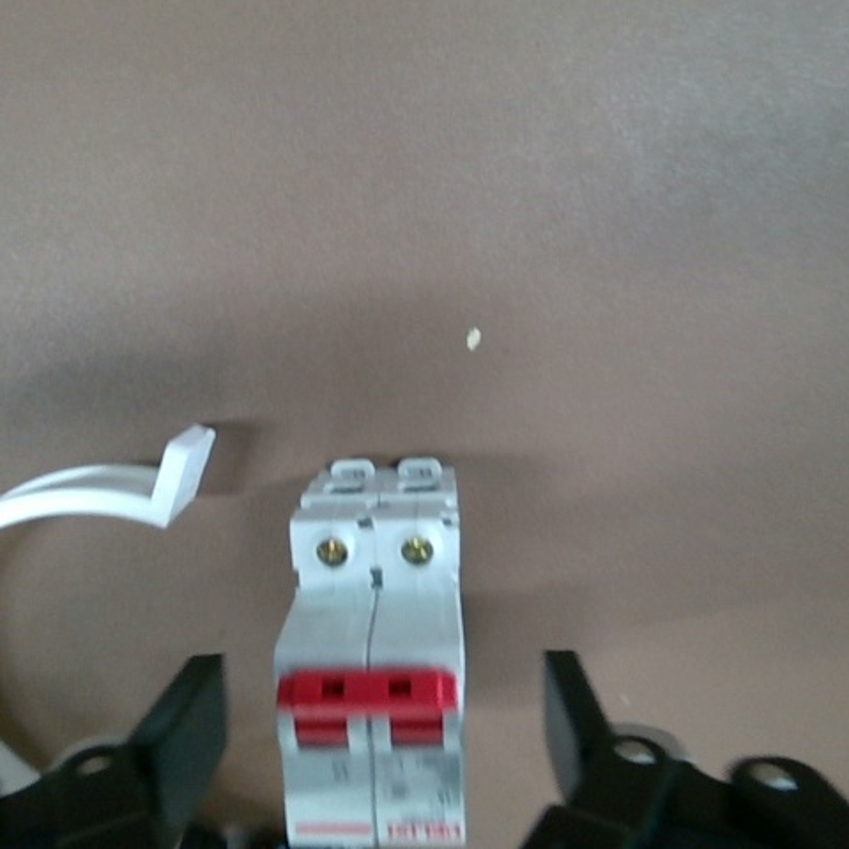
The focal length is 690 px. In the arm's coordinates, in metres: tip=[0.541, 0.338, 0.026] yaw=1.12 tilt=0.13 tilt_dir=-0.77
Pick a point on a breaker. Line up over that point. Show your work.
Breaker: pixel (377, 683)
Spot straight below the gripper: (383, 676)
Error right in the picture ≈ 0.003 m
Error up in the picture ≈ 0.022 m
Picture right, in the arm's axes = (cos(yaw), sin(yaw)) = (cos(1.12), sin(1.12)) = (0.436, 0.900)
Picture up, in the arm's axes = (-sin(yaw), cos(yaw)) = (-0.900, 0.436)
Move = error right · picture right + error up · picture up = 0.003 · (0.436, 0.900) + 0.022 · (-0.900, 0.436) = (-0.018, 0.012) m
Target = tip + move = (0.541, 0.338) + (-0.018, 0.012) = (0.523, 0.350) m
Distance to move = √((-0.018)² + 0.012²) = 0.022 m
Already lined up (within 0.02 m)? 0.022 ≥ 0.02, so no
